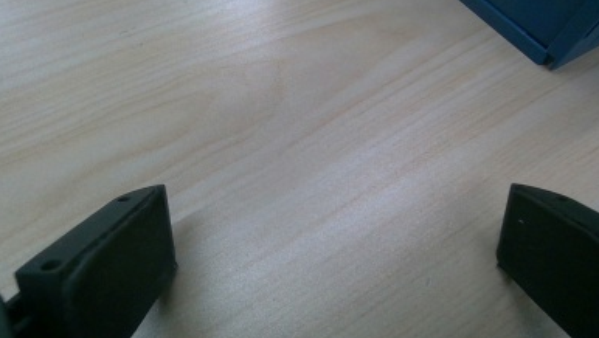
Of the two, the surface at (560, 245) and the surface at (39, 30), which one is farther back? The surface at (39, 30)
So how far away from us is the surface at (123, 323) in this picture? Approx. 6.3 centimeters
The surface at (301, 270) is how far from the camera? Approx. 9.2 centimeters
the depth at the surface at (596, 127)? Approx. 11.5 centimeters
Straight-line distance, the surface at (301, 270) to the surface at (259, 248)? Approx. 1.3 centimeters
